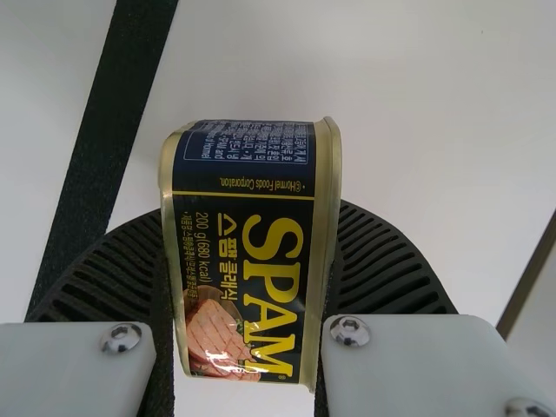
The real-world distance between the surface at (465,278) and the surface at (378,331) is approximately nine inches.
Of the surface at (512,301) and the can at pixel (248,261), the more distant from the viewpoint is the surface at (512,301).
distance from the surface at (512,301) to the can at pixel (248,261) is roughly ten inches
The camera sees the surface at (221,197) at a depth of three inches.
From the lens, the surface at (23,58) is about six inches away.
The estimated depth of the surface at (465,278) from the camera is ten inches.
